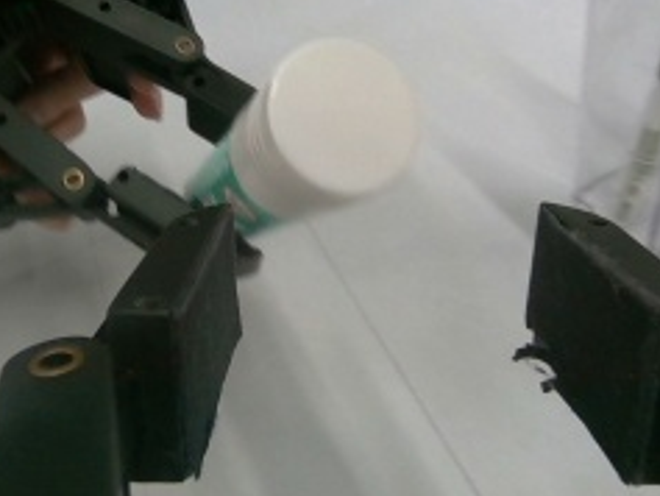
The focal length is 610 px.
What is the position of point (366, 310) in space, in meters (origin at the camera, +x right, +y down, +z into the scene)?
(0.014, 0.023, 0.228)

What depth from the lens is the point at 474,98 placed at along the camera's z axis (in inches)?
11.75

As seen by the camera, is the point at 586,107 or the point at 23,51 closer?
the point at 23,51

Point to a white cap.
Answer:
(327,118)

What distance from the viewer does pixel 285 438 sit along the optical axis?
0.201m

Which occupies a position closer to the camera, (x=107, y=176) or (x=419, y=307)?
(x=419, y=307)

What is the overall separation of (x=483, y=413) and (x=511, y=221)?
3.27 inches

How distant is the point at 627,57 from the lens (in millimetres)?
173

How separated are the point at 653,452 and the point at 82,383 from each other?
6.7 cm

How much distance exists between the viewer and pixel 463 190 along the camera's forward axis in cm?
25.8

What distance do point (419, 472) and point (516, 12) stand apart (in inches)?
10.54

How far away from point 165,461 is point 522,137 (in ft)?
0.776

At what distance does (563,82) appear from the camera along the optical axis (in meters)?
0.292

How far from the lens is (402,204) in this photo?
261 millimetres

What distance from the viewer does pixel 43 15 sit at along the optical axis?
16.7 centimetres

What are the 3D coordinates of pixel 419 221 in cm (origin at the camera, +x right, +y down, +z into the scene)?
(3.7, -1.1, 25.3)

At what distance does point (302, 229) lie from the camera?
264 mm

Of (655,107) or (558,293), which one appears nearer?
(558,293)
